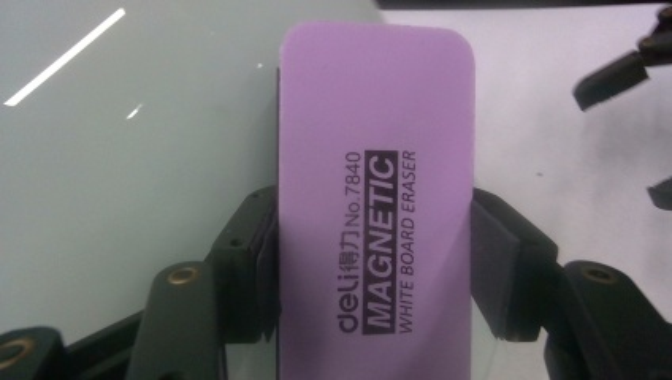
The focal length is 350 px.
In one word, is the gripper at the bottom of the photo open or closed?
Closed
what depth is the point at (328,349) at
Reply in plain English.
I'd estimate 79 millimetres.
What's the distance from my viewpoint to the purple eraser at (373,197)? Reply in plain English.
The depth is 79 millimetres.
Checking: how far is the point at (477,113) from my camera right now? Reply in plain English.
Its depth is about 322 millimetres.
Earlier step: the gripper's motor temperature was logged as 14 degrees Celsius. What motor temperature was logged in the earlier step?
The logged motor temperature was 14 degrees Celsius.
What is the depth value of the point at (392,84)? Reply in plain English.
80 millimetres from the camera.
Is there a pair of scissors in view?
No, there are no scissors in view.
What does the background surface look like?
Plain, pale grey and white surfaces
